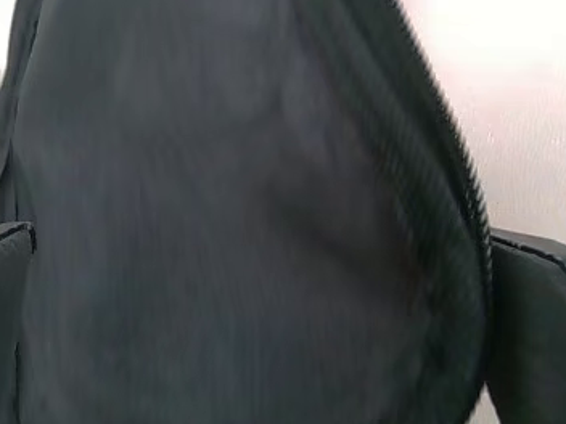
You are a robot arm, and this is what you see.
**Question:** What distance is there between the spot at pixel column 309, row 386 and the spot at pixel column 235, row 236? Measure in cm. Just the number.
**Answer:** 2.9

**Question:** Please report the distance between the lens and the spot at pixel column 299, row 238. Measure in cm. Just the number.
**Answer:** 10.5

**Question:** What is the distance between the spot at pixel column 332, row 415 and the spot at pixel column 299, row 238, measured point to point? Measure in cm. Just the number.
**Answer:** 2.7

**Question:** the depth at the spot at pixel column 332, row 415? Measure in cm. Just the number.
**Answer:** 9.5

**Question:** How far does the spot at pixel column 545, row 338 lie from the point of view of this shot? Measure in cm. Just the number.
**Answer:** 8.3

